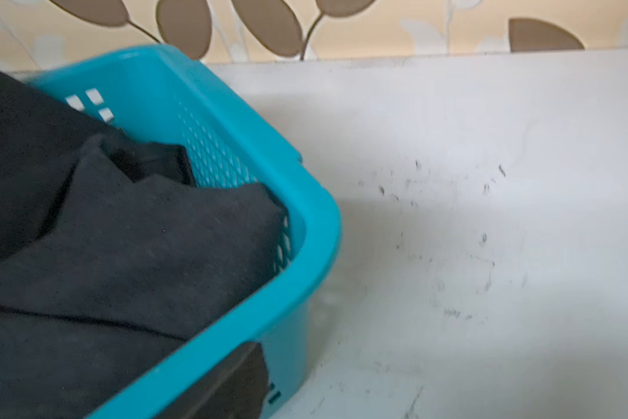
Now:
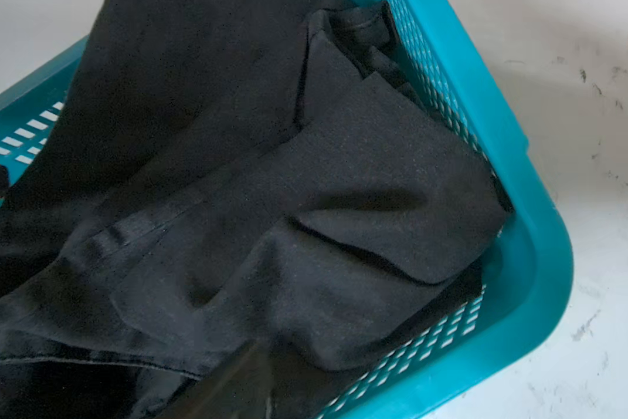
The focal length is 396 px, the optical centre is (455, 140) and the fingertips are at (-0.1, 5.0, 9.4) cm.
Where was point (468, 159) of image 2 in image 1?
[243, 187]
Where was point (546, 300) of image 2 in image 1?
[314, 251]
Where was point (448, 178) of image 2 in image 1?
[218, 203]
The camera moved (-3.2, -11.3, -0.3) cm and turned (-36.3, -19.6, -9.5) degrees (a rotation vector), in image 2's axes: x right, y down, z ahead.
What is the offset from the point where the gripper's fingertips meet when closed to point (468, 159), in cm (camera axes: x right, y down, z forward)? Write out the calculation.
Same point in image 1: (243, 187)
Lens distortion: small
Corrected for the turn = (243, 187) rotated by (36.3, 19.6, 9.5) degrees = (397, -103)
Parallax in y = -103 - 159 = -262 px
Pixels from centre = -103 - 140 = -243 px
Depth = (focal length * move down - pixels from centre * move ahead) / parallax = (396 * (-11.3) - (-243) * (-0.3)) / (-262) = (-4474.8 - 72.9) / (-262) = -4547.7 / (-262) = 17.4 cm
Right of the camera = (x - centre x) * depth / focal length = (468 - 455) * 17.4 / 396 = 0.6 cm
Down from the camera = (y - centre y) * depth / focal length = (159 - 140) * 17.4 / 396 = 0.8 cm
From the fingertips = (right, down, depth) - fingertips = (0.6, 0.8, 17.4) - (-0.1, 5.0, 9.4) = (0.7, -4.2, 8.0) cm
Between the fingers? no
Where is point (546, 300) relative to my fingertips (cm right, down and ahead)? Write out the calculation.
Same point in image 1: (314, 251)
Lens distortion: small
Corrected for the turn = (314, 251) rotated by (36.3, 19.6, 9.5) degrees = (462, -23)
Parallax in y = -23 - 300 = -323 px
Pixels from centre = -23 - 140 = -163 px
Depth = (focal length * move down - pixels from centre * move ahead) / parallax = (396 * (-11.3) - (-163) * (-0.3)) / (-323) = (-4474.8 - 48.9) / (-323) = -4523.7 / (-323) = 14.0 cm
Right of the camera ~ 3.2 cm
Down from the camera ~ 5.3 cm
From the fingertips = (right, down, depth) - fingertips = (3.2, 5.3, 14.0) - (-0.1, 5.0, 9.4) = (3.3, 0.3, 4.6) cm
Between the fingers? no
